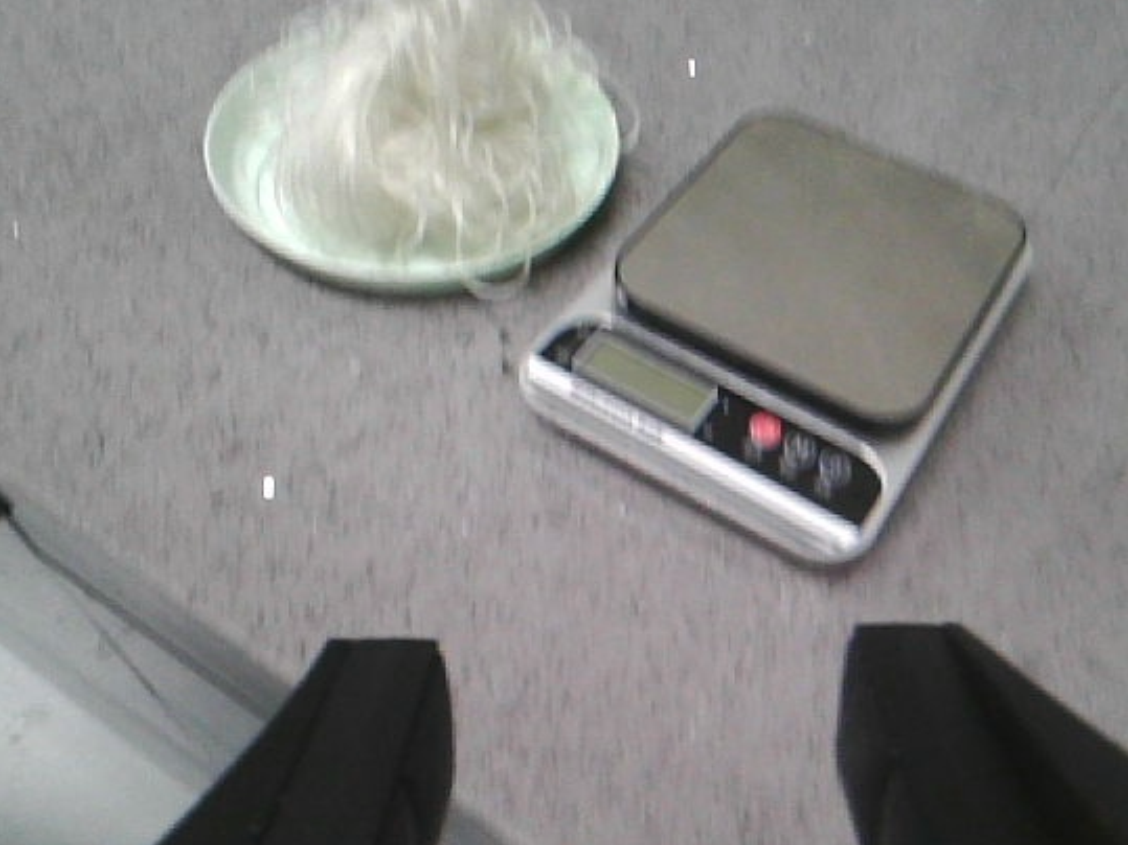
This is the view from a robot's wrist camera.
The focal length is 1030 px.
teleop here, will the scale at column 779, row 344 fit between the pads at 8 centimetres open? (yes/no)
no
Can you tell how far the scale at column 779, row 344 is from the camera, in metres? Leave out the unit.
0.394
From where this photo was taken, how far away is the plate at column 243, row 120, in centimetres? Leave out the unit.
47.7
